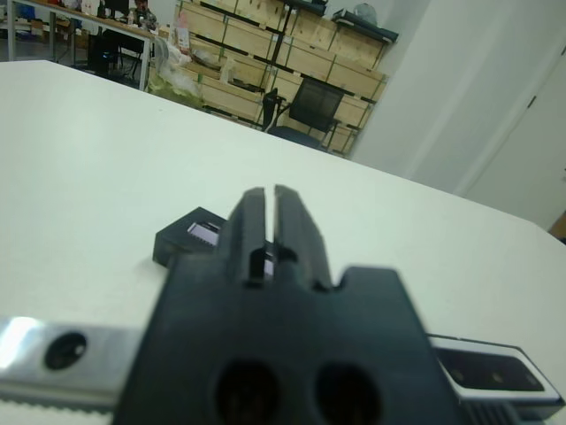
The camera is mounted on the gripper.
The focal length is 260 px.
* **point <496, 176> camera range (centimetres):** 240
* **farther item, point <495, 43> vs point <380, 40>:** point <380, 40>
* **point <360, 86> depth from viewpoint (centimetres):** 252
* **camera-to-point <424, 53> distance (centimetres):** 219
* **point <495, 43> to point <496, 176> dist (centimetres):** 113
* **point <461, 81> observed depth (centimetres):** 224
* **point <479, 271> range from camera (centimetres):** 36
